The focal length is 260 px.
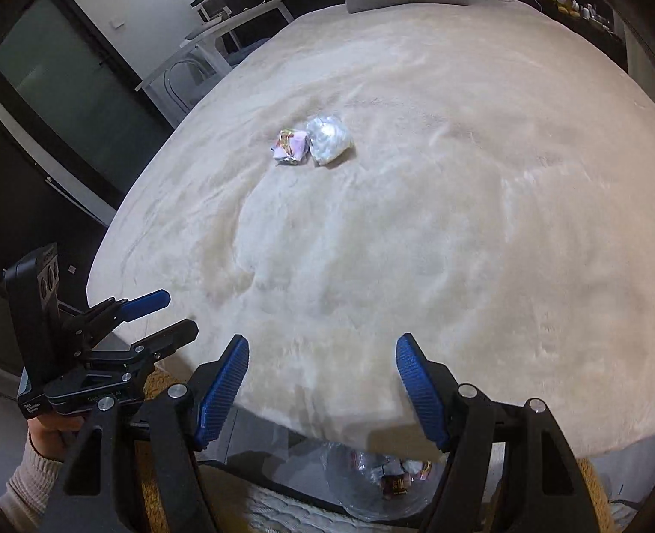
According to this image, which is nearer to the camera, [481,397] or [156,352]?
[481,397]

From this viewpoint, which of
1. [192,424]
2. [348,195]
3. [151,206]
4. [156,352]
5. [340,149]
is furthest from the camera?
[151,206]

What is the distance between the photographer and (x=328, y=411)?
188 millimetres

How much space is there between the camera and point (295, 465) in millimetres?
558

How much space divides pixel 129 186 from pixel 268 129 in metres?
1.329

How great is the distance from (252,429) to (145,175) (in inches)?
29.82

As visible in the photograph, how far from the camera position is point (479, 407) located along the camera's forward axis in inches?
2.51

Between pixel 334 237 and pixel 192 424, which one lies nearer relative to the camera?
pixel 192 424

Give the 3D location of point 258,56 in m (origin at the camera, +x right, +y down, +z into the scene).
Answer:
(-0.248, -0.791, 0.729)

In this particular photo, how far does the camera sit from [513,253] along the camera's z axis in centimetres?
16.1

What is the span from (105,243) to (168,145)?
0.988 ft

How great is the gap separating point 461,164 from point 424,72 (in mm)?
220

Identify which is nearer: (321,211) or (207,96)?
(321,211)

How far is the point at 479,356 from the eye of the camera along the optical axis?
154 millimetres

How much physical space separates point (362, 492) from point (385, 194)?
1.981 feet

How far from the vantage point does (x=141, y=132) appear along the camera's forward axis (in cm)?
111.2

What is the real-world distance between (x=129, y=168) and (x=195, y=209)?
131.8cm

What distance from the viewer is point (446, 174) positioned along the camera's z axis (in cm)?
21.2

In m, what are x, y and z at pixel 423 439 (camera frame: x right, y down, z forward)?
(0.072, 0.126, 0.154)

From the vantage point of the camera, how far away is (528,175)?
0.597 ft

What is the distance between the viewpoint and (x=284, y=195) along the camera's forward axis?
27.7cm

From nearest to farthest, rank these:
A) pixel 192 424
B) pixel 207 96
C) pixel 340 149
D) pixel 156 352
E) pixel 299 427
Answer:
pixel 192 424, pixel 156 352, pixel 299 427, pixel 340 149, pixel 207 96

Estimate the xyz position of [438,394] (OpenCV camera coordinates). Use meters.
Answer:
(0.037, 0.042, 0.074)
